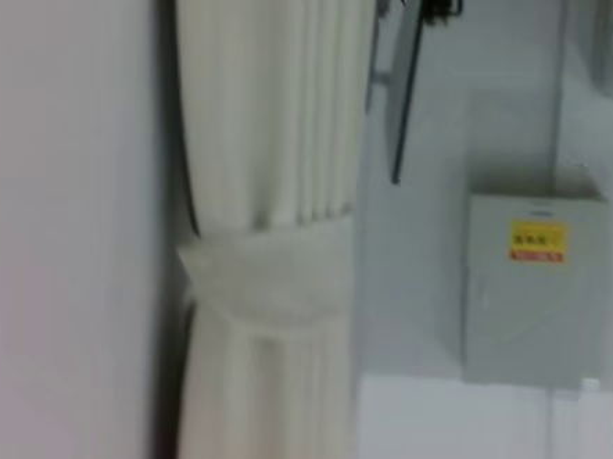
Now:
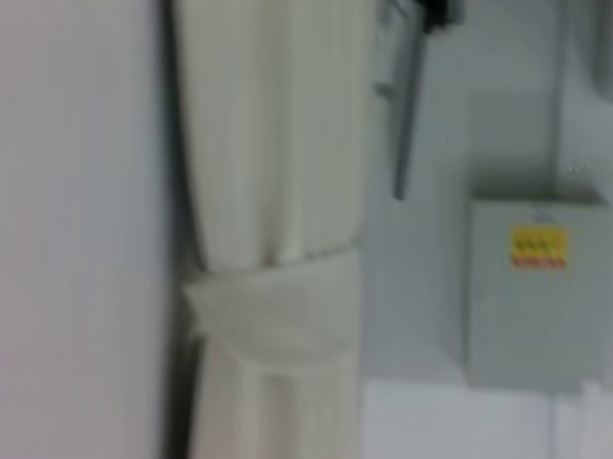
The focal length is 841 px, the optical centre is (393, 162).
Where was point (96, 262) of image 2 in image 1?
[87, 213]
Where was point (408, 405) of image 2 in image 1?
[404, 399]
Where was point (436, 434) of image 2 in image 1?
[431, 428]
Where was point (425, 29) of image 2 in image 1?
[423, 17]
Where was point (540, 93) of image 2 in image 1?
[540, 88]
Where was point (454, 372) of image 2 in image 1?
[450, 366]
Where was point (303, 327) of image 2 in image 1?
[293, 291]
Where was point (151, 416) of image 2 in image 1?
[141, 375]
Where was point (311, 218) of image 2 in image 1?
[303, 182]
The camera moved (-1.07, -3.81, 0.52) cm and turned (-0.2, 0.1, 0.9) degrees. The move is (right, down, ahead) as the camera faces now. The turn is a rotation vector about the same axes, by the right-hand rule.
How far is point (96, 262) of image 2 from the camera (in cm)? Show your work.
In image 1: (87, 213)
Lens distortion: small
With the camera's turn undone = (87, 213) rotated by (0.2, -0.1, -0.9) degrees = (86, 215)
Disparity in y = 215 - 262 = -47 px
Pixels from centre = 215 - 162 = 53 px
Depth = (focal length * move down - pixels from centre * move ahead) / disparity = (841 * (-3.81) - 53 * 0.52) / (-47) = (-3204.21 - 27.56) / (-47) = -3231.77 / (-47) = 68.8 cm
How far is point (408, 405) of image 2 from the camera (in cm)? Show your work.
In image 1: (404, 399)
Lens distortion: small
With the camera's turn undone = (404, 399) rotated by (0.2, -0.1, -0.9) degrees = (406, 396)
Disparity in y = 396 - 405 = -9 px, too small to triangulate
Depth by eye ≈ 371.4 cm
